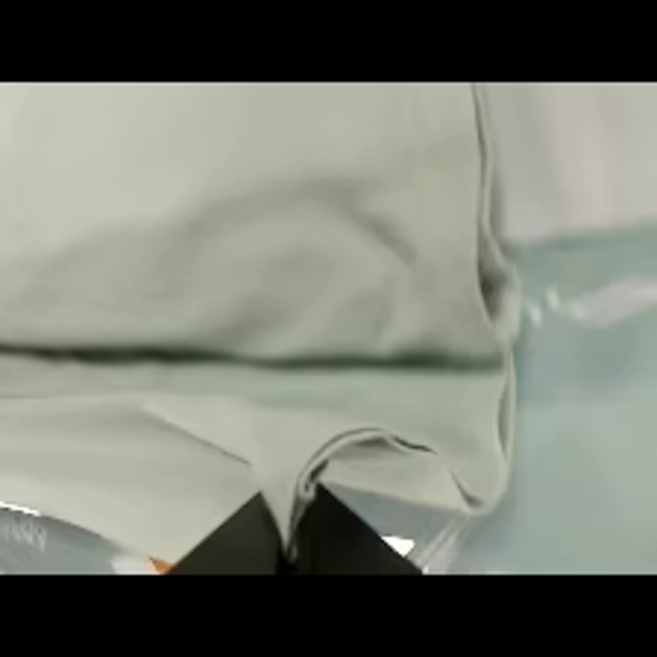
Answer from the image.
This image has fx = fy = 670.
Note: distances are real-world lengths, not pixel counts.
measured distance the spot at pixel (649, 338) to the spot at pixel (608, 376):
1.6 centimeters
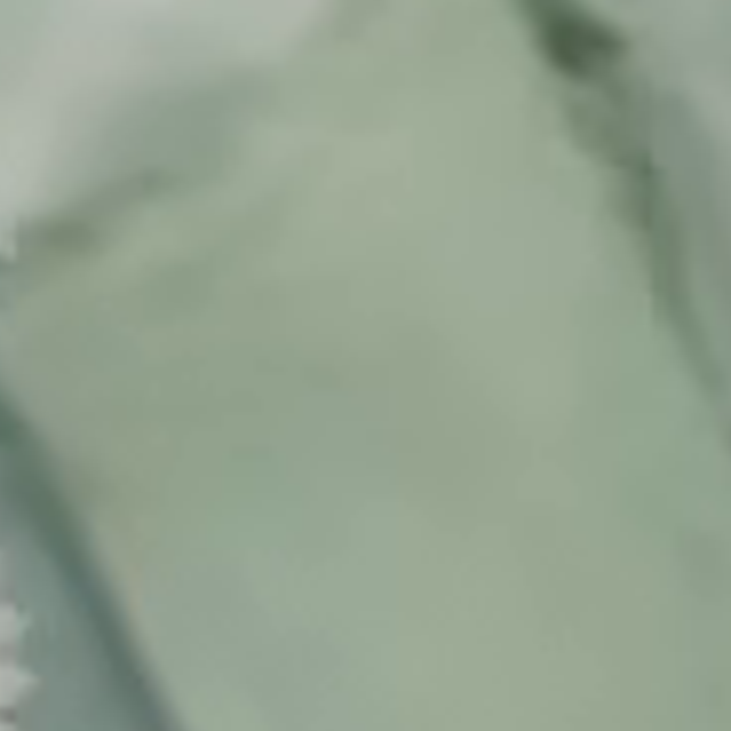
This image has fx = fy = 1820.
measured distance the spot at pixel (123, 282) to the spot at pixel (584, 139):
14.0 centimeters
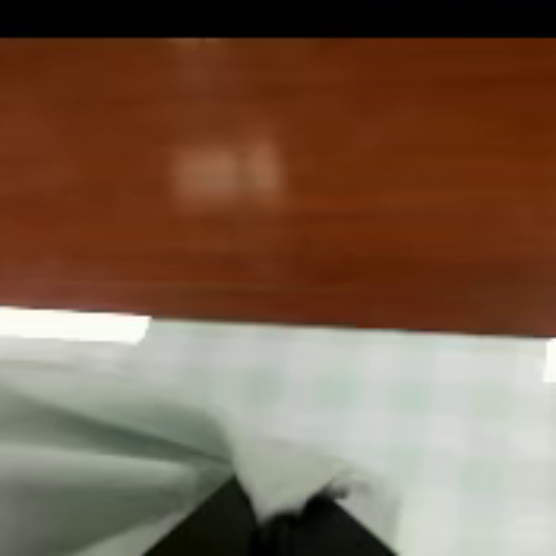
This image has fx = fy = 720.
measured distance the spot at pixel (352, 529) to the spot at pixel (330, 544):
0.9 centimeters
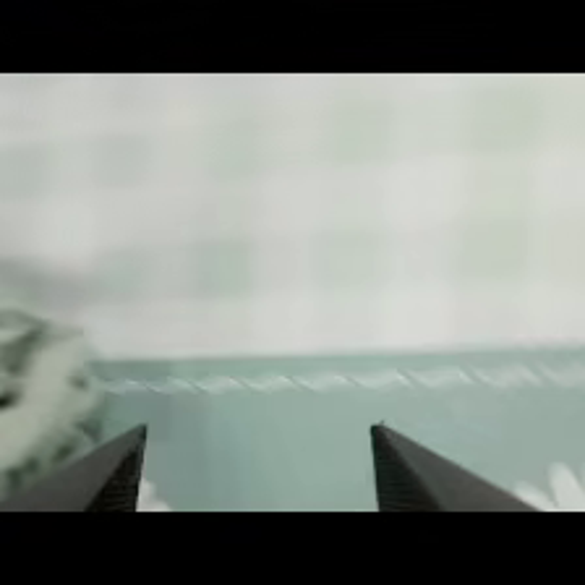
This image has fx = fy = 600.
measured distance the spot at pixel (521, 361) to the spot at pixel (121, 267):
26.5 centimeters
